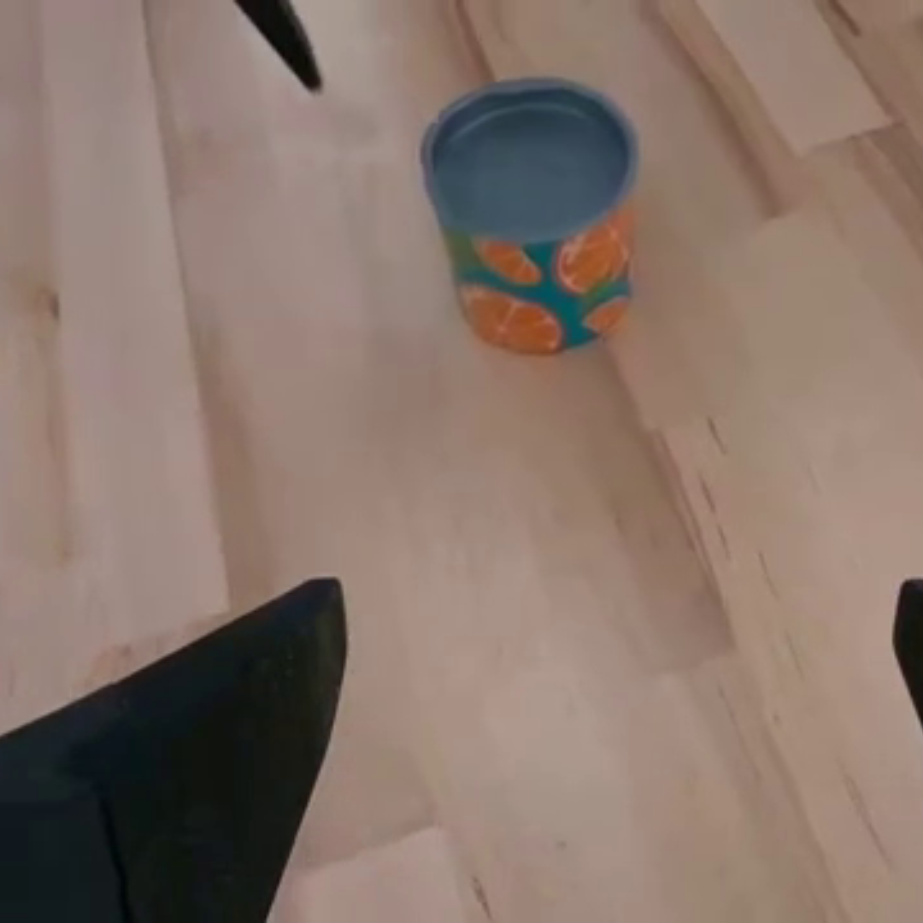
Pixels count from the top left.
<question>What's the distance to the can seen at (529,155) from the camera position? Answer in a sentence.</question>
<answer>The can seen at (529,155) lies at roughly 25.0 cm from the camera.</answer>
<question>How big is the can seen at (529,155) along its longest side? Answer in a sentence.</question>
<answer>From one end to the other, the can seen at (529,155) is roughly 8.4 cm.</answer>
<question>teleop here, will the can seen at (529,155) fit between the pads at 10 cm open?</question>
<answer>Yes</answer>
